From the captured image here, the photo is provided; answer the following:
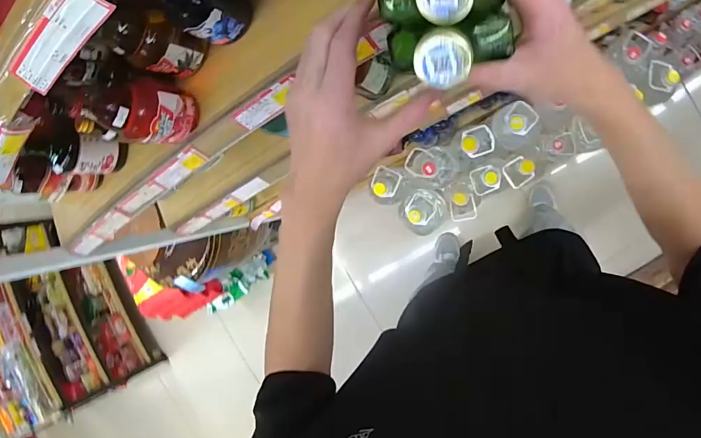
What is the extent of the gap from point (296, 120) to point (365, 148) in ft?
0.21

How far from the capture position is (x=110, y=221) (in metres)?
0.60

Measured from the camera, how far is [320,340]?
0.46 meters

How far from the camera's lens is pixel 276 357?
1.463ft

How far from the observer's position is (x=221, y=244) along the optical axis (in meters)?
1.22

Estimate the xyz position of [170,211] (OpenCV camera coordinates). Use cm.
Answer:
(-41.5, -0.5, 92.5)

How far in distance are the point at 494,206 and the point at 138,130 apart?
1.25 m

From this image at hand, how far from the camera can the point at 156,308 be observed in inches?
63.94

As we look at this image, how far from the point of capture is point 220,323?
192.1 cm

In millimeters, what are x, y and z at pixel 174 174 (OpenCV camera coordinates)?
(-241, -52, 548)

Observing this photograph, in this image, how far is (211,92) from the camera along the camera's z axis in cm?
48.7

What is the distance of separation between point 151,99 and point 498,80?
35.5cm

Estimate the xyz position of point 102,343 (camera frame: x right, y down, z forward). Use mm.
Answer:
(-1532, 784, 2223)

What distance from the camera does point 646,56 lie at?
106.3 centimetres

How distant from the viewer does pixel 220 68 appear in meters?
0.48
